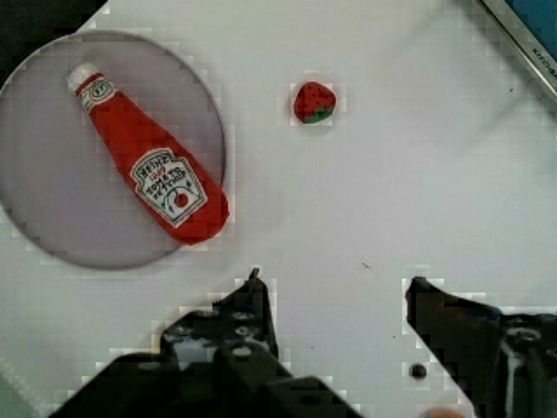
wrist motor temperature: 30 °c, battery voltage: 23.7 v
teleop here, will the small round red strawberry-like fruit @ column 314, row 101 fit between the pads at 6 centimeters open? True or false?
True.
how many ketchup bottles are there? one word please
one
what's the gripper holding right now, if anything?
nothing, it's open and empty
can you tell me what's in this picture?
a red ketchup bottle lies on a round greyish plate on a white table, with a small strawberry-like object nearby and two black gripper fingers at the bottom.
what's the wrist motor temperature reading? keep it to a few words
30 °c
